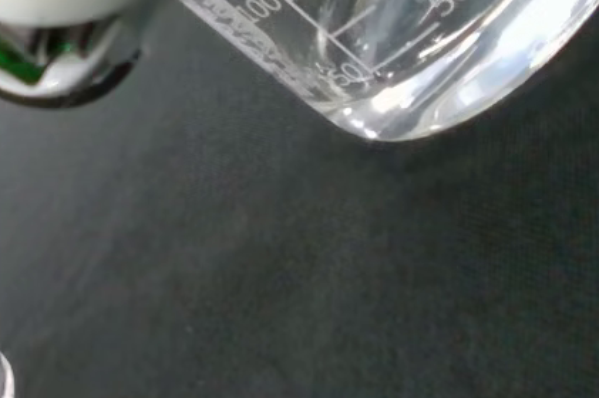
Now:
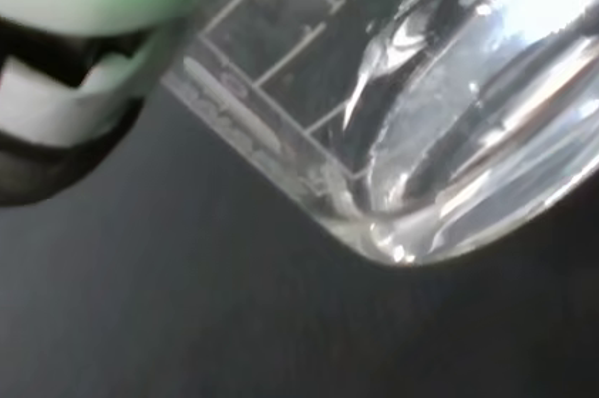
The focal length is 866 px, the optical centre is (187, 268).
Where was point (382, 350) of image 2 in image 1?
[281, 165]
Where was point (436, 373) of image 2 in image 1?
[315, 186]
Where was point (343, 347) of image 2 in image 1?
[254, 162]
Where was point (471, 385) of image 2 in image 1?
[338, 197]
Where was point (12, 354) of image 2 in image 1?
[6, 165]
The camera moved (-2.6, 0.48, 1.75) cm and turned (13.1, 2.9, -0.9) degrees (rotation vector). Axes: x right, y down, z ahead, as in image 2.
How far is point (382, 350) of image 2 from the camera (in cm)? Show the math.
In image 1: (281, 165)
Lens distortion: small
Without the rotation = (281, 165) rotated by (-13.1, -2.9, 0.9) degrees = (237, 365)
Parallax in x = 237 - 382 = -145 px
Pixels from centre = 237 - 187 = 50 px
Depth = (focal length * move right - pixels from centre * move ahead) / parallax = (866 * (-2.6) - 50 * 1.75) / (-145) = (-2251.6 - 87.5) / (-145) = -2339.1 / (-145) = 16.1 cm
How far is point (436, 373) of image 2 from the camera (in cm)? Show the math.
In image 1: (315, 186)
Lens distortion: small
Without the rotation = (315, 186) rotated by (-13.1, -2.9, 0.9) degrees = (271, 387)
Parallax in x = 271 - 436 = -165 px
Pixels from centre = 271 - 187 = 84 px
Depth = (focal length * move right - pixels from centre * move ahead) / parallax = (866 * (-2.6) - 84 * 1.75) / (-165) = (-2251.6 - 147) / (-165) = -2398.6 / (-165) = 14.5 cm
